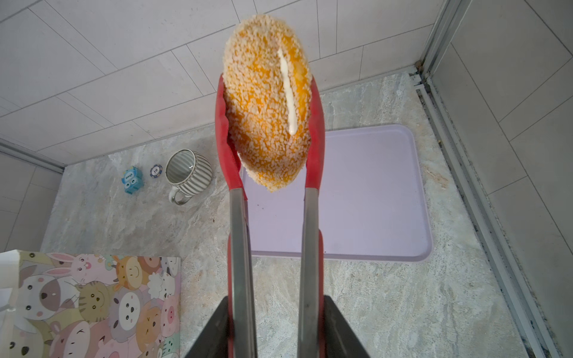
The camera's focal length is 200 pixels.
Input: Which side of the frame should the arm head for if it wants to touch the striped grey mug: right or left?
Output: left
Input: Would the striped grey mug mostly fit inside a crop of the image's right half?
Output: no
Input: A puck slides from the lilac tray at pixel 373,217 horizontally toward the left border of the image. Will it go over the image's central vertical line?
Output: yes
